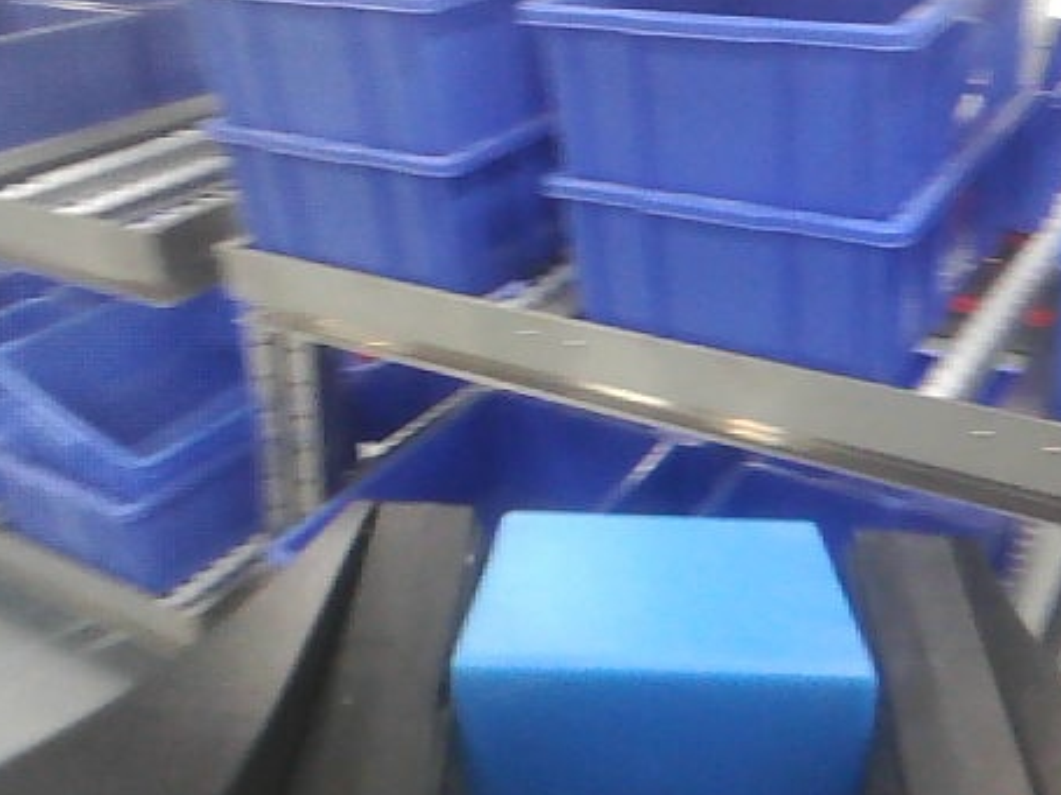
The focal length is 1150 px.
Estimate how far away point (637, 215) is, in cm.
105.0
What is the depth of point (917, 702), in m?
0.088
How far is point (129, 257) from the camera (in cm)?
140.9
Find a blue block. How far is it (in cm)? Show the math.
Position in the image: (668, 686)
Opposite edges: (462, 739), (868, 739)
Size in pixels = 868 − 462 = 406 px
Actual size ≈ 3.2 cm
Distance = focal length × actual size / size in pixels = 1150 × 3.2 / 406 = 9.1 cm
